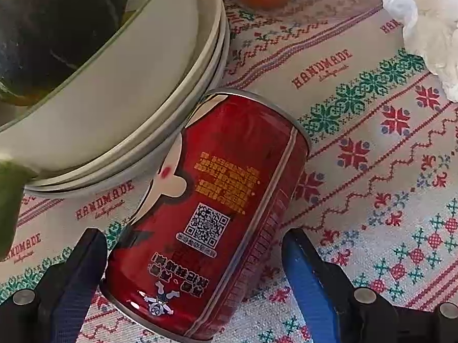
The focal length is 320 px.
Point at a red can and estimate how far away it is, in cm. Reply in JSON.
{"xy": [193, 249], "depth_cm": 8.5}
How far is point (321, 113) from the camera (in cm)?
15.3
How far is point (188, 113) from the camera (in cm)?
14.3
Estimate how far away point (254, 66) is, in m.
0.177
